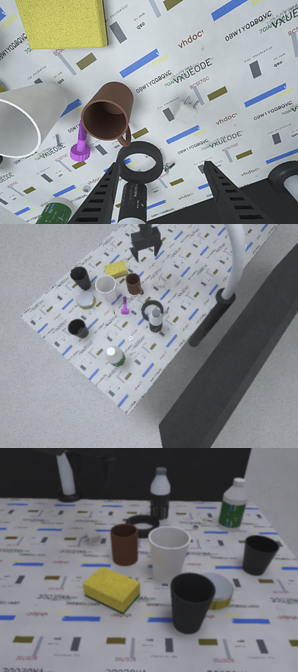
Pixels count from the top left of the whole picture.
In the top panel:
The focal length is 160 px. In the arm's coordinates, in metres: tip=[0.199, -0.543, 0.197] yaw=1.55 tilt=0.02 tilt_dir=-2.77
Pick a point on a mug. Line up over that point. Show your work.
Mug: at (108, 115)
Spot straight below the gripper: (154, 94)
Error right in the image ≈ -0.086 m
Error up in the image ≈ -0.035 m
Image right, in the arm's axes = (cos(yaw), sin(yaw)) = (cos(1.55), sin(1.55)) = (0.021, 1.000)
Image up, in the arm's axes = (-sin(yaw), cos(yaw)) = (-1.000, 0.021)
Move = error right × image right + error up × image up = -0.086 × (0.021, 1.000) + (-0.035) × (-1.000, 0.021) = (0.033, -0.087) m
Target = tip + move = (0.199, -0.543) + (0.033, -0.087) = (0.232, -0.630) m
Distance to move = √(0.033² + (-0.087)²) = 0.093 m
Lined up already (within 0.02 m)? 0.093 ≥ 0.02, so no
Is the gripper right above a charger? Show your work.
Charger: at (185, 111)
Spot straight below the gripper: (154, 94)
Error right in the image ≈ 0.055 m
Error up in the image ≈ -0.026 m
Image right, in the arm's axes = (cos(yaw), sin(yaw)) = (cos(1.55), sin(1.55)) = (0.021, 1.000)
Image up, in the arm's axes = (-sin(yaw), cos(yaw)) = (-1.000, 0.021)
Move = error right × image right + error up × image up = 0.055 × (0.021, 1.000) + (-0.026) × (-1.000, 0.021) = (0.027, 0.054) m
Target = tip + move = (0.199, -0.543) + (0.027, 0.054) = (0.226, -0.489) m
Distance to move = √(0.027² + 0.054²) = 0.060 m
Lined up (within 0.02 m)? 0.060 ≥ 0.02, so no
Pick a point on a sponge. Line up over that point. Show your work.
Sponge: at (64, 23)
Spot straight below the gripper: (154, 94)
Error right in the image ≈ -0.120 m
Error up in the image ≈ 0.114 m
Image right, in the arm's axes = (cos(yaw), sin(yaw)) = (cos(1.55), sin(1.55)) = (0.021, 1.000)
Image up, in the arm's axes = (-sin(yaw), cos(yaw)) = (-1.000, 0.021)
Move = error right × image right + error up × image up = -0.120 × (0.021, 1.000) + 0.114 × (-1.000, 0.021) = (-0.117, -0.118) m
Target = tip + move = (0.199, -0.543) + (-0.117, -0.118) = (0.082, -0.661) m
Distance to move = √((-0.117)² + (-0.118)²) = 0.166 m
Lined up already (within 0.02 m)? 0.166 ≥ 0.02, so no
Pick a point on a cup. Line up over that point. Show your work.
Cup: at (40, 110)
Spot straight below the gripper: (154, 94)
Error right in the image ≈ -0.155 m
Error up in the image ≈ 0.011 m, ignoring height (the point only appears below the landing spot because of the viewpoint)
Image right, in the arm's axes = (cos(yaw), sin(yaw)) = (cos(1.55), sin(1.55)) = (0.021, 1.000)
Image up, in the arm's axes = (-sin(yaw), cos(yaw)) = (-1.000, 0.021)
Move = error right × image right + error up × image up = -0.155 × (0.021, 1.000) + 0.011 × (-1.000, 0.021) = (-0.014, -0.155) m
Target = tip + move = (0.199, -0.543) + (-0.014, -0.155) = (0.185, -0.698) m
Distance to move = √((-0.014)² + (-0.155)²) = 0.156 m
Lined up already (within 0.02 m)? 0.156 ≥ 0.02, so no
